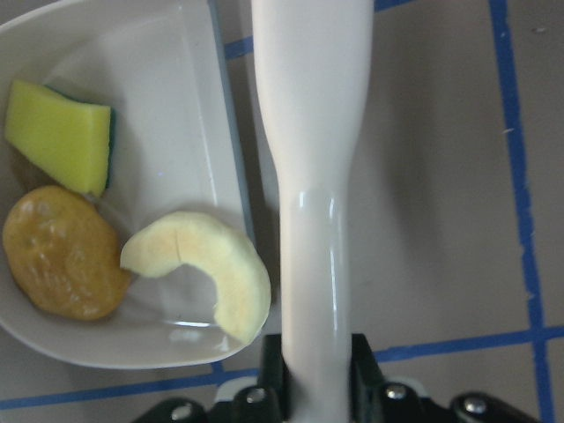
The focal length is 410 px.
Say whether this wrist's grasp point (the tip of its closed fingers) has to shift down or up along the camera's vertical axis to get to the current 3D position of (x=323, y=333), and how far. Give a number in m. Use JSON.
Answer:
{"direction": "up", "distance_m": 0.020}

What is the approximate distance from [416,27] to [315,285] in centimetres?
19.6

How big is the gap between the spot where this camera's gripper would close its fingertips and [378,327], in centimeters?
15.4

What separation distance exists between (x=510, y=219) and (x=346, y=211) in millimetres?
181

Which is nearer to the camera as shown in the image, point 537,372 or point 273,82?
point 273,82

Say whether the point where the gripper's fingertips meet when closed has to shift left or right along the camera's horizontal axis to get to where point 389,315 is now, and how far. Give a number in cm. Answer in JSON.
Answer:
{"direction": "right", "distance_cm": 6.5}

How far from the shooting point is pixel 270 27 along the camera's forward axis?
137 mm

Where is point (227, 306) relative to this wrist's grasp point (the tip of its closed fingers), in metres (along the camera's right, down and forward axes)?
(-0.050, 0.006, 0.119)

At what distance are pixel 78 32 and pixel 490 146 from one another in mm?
282

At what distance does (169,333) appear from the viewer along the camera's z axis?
0.31m

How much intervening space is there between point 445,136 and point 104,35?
23.8cm

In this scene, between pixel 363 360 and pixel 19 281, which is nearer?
pixel 363 360

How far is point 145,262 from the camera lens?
0.28 metres

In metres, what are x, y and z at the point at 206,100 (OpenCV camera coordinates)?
(-0.051, -0.075, 0.274)

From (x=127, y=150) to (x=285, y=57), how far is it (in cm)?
19.2

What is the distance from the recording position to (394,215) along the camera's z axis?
0.917ft

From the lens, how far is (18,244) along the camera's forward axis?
263 mm

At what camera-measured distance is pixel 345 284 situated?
13.3cm

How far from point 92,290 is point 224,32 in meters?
0.19

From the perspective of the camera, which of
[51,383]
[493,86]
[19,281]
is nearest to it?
[493,86]

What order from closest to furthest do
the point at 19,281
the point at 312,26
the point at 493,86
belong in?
the point at 312,26
the point at 493,86
the point at 19,281

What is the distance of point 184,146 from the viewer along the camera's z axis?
0.932 feet

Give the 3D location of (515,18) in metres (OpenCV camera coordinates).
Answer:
(0.137, -0.115, 0.241)

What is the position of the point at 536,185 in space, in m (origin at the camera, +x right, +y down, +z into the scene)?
(0.161, -0.018, 0.260)

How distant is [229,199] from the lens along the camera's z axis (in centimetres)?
28.4

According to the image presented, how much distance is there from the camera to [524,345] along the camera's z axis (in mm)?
285

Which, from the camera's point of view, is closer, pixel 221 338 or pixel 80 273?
pixel 80 273
